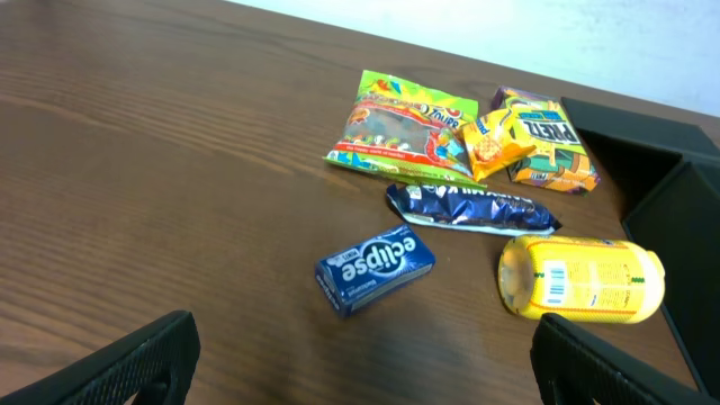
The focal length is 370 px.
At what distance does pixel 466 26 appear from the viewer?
56.7 cm

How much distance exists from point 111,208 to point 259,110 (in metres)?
0.174

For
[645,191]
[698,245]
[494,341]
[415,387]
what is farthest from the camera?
[645,191]

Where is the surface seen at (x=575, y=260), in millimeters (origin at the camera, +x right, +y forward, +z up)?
(135, 231, -36)

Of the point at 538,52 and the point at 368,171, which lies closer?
the point at 368,171

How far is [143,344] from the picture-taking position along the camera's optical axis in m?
0.075

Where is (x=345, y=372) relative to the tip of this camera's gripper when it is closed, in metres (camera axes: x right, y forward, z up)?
(-0.009, 0.124, -0.068)

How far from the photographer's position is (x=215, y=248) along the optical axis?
26.6 centimetres

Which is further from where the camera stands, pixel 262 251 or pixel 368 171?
pixel 368 171

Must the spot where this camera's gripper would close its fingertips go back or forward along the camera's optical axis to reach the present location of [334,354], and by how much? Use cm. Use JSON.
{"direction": "forward", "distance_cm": 13.0}

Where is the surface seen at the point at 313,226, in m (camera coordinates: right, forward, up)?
(-0.040, 0.293, -0.019)

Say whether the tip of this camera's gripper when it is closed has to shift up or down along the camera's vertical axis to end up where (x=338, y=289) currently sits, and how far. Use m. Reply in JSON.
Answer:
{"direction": "down", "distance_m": 0.021}

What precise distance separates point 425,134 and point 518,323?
0.188 m

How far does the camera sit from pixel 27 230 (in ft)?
0.834

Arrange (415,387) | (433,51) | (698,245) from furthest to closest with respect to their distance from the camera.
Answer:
(433,51) → (698,245) → (415,387)

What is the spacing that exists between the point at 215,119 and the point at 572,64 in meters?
0.538

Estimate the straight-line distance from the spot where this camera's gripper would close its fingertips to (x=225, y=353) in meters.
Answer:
0.156

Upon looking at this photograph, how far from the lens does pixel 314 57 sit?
0.490 metres

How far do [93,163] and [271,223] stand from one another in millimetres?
163

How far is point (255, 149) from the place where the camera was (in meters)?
0.346

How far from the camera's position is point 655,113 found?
1.740ft

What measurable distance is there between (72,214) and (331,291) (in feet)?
0.667

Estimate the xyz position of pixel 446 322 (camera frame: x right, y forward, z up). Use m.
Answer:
(0.057, 0.251, -0.082)

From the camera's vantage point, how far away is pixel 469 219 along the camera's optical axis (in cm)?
30.1

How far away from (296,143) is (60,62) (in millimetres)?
290

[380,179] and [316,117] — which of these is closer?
[380,179]

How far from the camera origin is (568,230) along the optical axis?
331 mm
